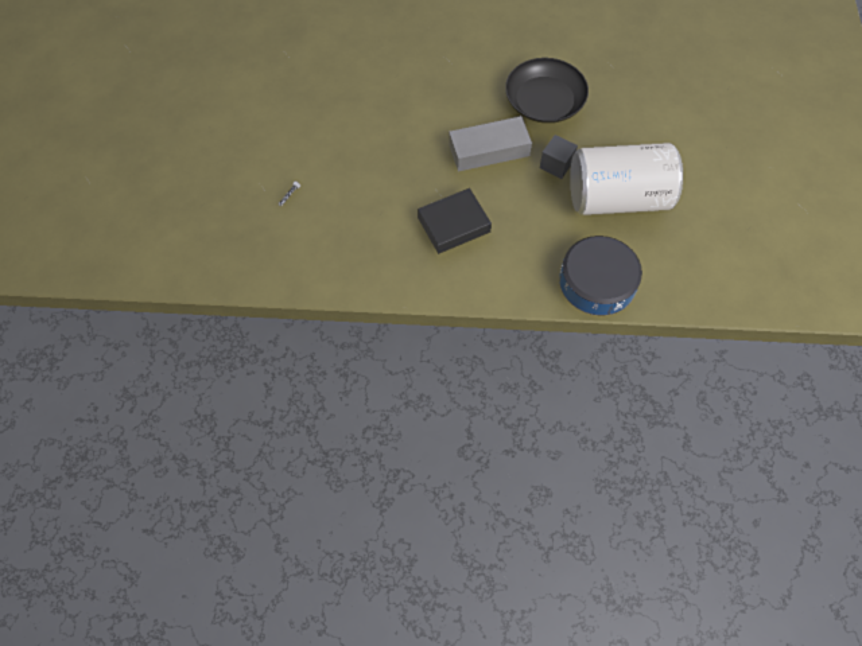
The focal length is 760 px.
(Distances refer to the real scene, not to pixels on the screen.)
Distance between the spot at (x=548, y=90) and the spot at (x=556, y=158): 13.2 cm
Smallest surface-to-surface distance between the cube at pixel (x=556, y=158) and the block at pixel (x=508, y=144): 1.9 cm
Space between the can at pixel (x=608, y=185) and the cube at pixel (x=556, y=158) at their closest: 0.5 cm
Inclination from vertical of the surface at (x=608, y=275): 90°
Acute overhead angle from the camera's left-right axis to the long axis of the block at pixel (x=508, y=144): 14°
